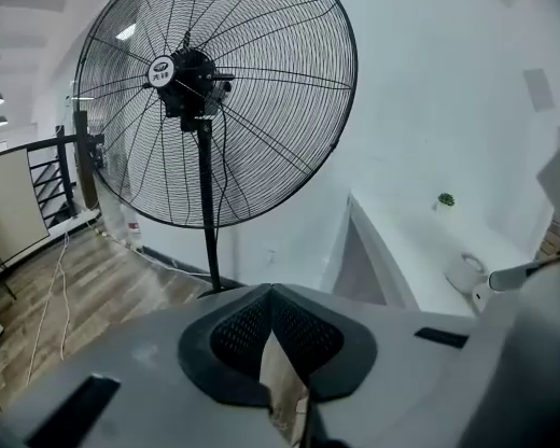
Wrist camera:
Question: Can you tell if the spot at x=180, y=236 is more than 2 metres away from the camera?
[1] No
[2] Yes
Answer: [1]

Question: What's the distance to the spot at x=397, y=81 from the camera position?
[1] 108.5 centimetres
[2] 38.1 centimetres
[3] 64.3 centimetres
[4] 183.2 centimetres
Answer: [2]

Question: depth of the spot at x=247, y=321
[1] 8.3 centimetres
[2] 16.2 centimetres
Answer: [1]

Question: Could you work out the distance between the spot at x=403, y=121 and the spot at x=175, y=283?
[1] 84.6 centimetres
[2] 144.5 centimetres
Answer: [2]

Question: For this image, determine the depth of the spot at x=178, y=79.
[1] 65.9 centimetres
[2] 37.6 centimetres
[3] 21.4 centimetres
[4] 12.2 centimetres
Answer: [3]

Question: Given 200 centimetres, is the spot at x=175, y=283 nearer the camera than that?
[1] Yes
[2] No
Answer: [1]

